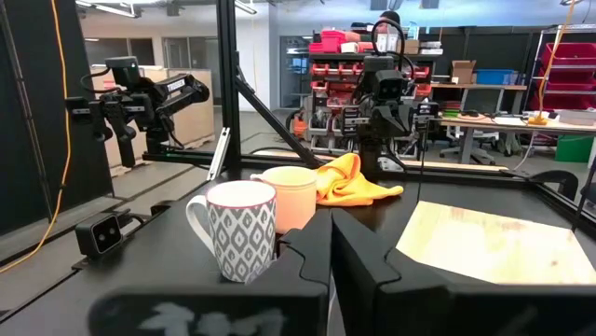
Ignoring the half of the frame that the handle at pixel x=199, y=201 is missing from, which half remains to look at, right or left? left
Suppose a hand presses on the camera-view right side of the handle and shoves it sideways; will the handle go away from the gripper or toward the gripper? away from the gripper
